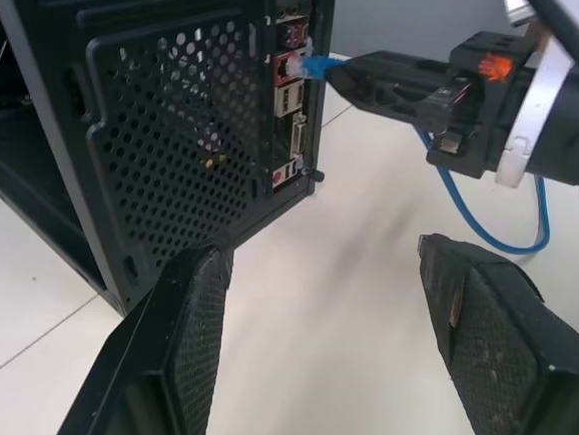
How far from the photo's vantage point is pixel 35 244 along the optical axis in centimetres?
31.4

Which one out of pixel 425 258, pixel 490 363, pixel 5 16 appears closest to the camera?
pixel 490 363

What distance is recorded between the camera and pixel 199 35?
0.645 ft

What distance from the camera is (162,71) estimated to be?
191 mm

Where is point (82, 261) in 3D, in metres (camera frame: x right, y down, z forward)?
(-0.150, 0.032, 0.286)

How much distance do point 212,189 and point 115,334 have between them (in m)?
0.20

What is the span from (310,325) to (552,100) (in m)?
0.18

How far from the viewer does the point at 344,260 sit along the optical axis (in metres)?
0.30

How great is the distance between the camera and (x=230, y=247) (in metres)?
0.10

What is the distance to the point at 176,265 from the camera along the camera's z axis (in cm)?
8.1

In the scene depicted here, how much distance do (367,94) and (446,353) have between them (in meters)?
0.15

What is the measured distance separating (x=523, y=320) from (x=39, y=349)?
0.27 m

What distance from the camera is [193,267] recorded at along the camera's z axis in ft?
0.26

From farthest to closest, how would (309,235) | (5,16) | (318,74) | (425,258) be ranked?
1. (309,235)
2. (318,74)
3. (5,16)
4. (425,258)

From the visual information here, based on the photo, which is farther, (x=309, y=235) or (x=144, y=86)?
(x=309, y=235)

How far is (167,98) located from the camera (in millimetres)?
200

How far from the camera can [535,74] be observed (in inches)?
5.87

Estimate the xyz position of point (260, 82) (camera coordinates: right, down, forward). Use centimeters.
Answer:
(-1.8, -8.4, 24.5)

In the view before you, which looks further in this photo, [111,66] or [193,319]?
[111,66]

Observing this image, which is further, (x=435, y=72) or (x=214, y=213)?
(x=214, y=213)

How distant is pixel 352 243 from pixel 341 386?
11.7 centimetres

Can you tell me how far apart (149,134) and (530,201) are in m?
0.32

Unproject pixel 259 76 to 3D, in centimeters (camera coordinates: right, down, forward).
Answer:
(-1.8, -8.7, 24.2)
